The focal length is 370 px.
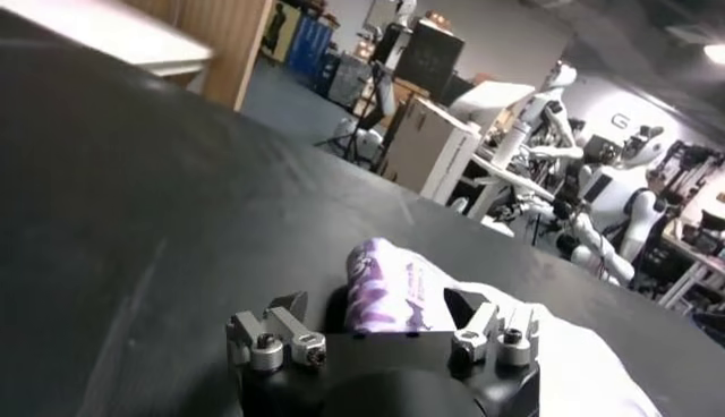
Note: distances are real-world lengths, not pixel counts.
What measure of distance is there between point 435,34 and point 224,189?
206.0 centimetres

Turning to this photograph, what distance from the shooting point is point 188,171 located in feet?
1.183

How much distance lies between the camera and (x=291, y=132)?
362.7cm

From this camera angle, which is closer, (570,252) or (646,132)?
(646,132)

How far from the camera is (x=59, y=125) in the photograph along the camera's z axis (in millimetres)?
328

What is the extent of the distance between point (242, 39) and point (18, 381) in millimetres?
1034

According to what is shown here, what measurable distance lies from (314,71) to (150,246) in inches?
284.56

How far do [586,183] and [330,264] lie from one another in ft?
6.940

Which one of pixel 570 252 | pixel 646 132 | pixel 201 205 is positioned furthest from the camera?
pixel 570 252

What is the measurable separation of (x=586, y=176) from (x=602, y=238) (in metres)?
0.549

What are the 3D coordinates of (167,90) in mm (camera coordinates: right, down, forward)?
(-281, -171, 529)

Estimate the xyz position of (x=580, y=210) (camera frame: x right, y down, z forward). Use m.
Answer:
(0.995, 0.002, 1.693)

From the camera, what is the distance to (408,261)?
0.898 feet

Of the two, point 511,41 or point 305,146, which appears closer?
point 305,146

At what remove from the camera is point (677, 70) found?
6.004 meters

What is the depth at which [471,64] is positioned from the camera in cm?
710.1

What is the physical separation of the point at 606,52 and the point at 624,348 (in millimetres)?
7676

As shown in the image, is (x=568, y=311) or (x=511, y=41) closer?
(x=568, y=311)

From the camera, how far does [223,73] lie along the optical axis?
1.064 meters

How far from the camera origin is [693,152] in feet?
7.476

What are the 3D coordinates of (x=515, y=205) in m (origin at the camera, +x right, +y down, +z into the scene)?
(0.916, -0.024, 2.226)

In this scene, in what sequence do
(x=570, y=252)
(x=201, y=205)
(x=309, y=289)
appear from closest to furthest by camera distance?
(x=309, y=289) → (x=201, y=205) → (x=570, y=252)

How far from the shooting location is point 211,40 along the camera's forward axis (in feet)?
3.658
